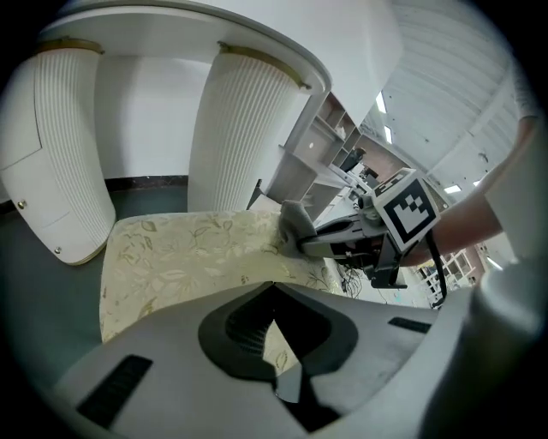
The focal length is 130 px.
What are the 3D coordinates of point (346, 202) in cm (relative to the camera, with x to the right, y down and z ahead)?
(208.7, -48.5, 337.8)

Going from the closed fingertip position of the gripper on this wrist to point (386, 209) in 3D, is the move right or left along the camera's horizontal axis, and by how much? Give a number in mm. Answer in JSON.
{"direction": "right", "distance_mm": 112}

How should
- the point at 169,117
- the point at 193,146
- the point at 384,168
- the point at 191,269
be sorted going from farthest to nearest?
the point at 384,168 > the point at 169,117 > the point at 193,146 > the point at 191,269

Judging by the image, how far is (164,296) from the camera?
0.317 feet

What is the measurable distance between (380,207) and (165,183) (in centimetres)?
104.9

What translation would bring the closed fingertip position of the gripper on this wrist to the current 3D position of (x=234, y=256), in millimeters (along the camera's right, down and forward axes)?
(-59, -4, 55)

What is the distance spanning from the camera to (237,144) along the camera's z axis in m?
0.335

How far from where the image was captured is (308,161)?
0.987 meters

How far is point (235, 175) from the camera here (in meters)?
0.409

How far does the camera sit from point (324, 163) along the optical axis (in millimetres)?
1365

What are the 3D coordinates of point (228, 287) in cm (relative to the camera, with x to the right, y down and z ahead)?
(-5.1, 7.8, 13.4)

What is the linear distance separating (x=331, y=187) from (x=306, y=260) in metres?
1.377

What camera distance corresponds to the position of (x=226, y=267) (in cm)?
14.9

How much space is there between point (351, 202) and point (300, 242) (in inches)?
163.21

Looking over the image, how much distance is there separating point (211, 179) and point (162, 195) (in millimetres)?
582

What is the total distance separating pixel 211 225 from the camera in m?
0.183

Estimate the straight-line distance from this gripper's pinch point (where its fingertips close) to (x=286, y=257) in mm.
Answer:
92

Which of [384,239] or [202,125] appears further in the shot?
[202,125]

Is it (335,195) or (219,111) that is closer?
(219,111)

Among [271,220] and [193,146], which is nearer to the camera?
[271,220]

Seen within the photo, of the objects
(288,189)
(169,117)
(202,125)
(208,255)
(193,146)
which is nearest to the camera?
(208,255)

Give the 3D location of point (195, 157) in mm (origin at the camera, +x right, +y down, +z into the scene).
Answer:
(-256, -208, 368)

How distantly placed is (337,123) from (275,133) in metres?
0.984

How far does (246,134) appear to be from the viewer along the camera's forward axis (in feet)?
1.054

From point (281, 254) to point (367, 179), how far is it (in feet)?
11.921

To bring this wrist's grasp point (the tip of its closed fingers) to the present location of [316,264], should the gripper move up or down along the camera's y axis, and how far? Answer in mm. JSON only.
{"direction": "down", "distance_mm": 26}

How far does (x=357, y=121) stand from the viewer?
1170mm
